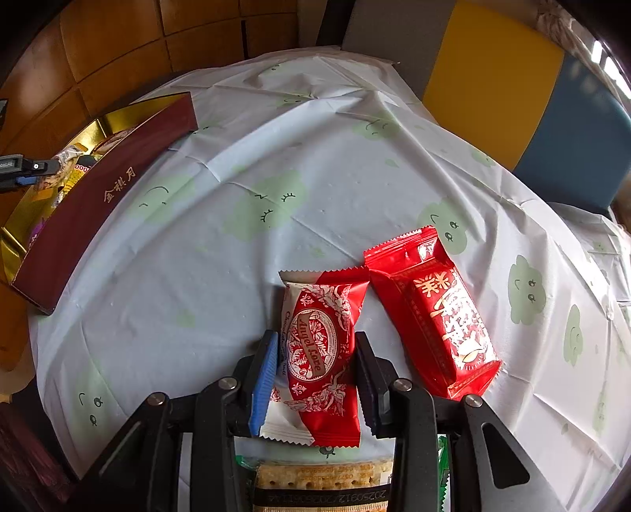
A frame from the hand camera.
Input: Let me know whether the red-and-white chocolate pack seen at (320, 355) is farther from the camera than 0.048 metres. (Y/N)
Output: Y
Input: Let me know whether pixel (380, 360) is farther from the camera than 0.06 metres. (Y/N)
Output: Y
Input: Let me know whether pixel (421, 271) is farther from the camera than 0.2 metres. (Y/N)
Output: N
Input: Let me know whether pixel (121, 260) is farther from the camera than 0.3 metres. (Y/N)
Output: N
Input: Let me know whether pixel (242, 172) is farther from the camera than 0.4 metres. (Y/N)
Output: N
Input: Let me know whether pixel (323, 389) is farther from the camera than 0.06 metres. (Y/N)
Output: Y
